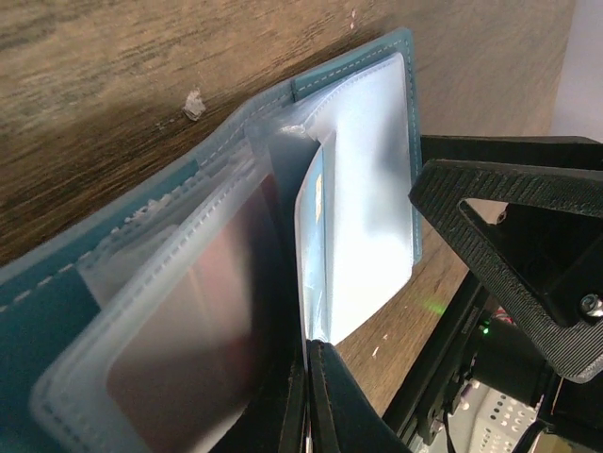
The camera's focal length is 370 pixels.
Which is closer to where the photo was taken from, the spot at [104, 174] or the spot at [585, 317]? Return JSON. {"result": "spot at [104, 174]"}
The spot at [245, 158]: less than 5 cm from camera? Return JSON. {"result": false}
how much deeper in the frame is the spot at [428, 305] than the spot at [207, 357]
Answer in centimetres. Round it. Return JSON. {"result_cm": 17}
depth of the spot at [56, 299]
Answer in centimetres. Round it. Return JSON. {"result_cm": 6}
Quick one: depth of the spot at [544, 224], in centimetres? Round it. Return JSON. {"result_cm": 16}
